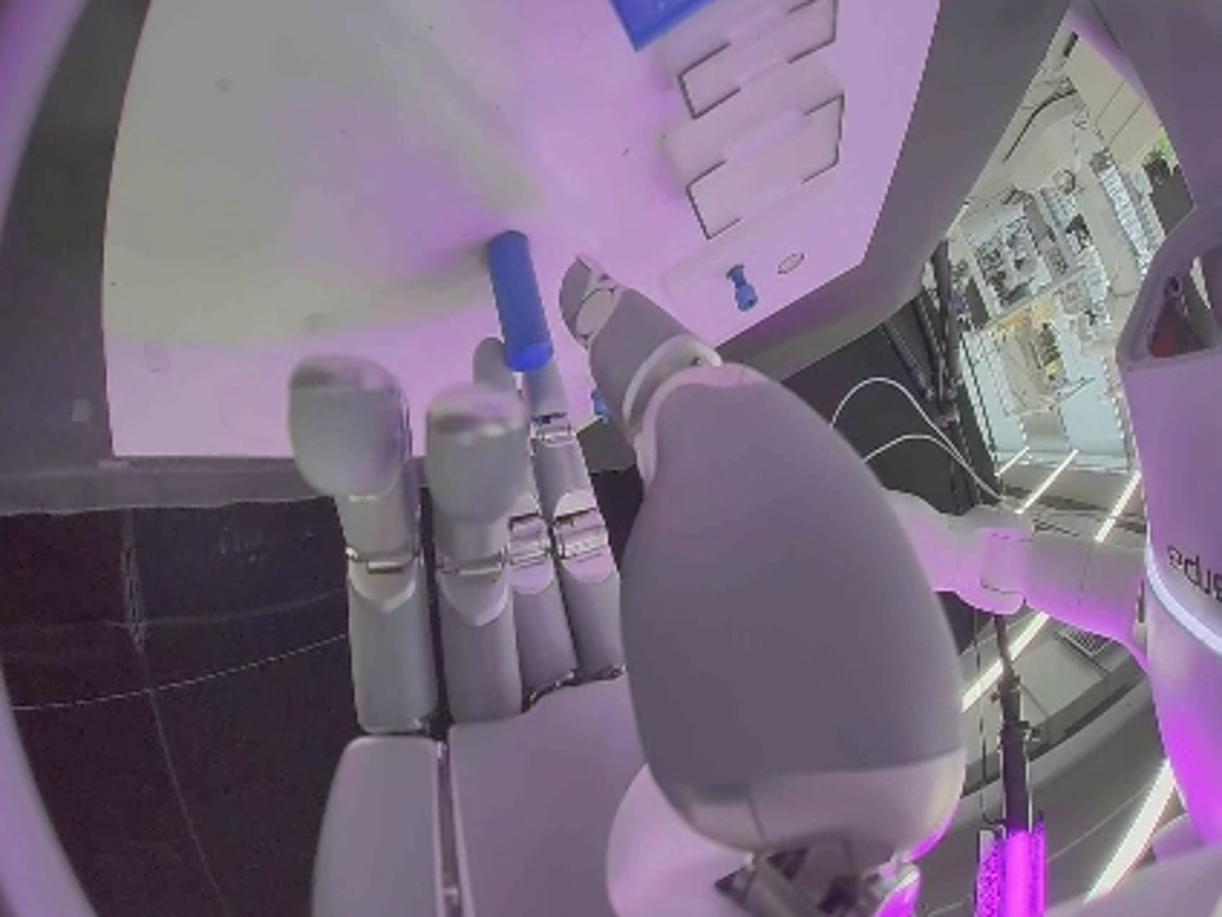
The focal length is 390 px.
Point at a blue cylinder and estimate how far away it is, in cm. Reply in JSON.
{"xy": [525, 333], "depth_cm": 12.2}
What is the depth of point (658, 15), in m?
0.061
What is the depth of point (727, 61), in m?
0.097
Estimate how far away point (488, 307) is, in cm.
16.7
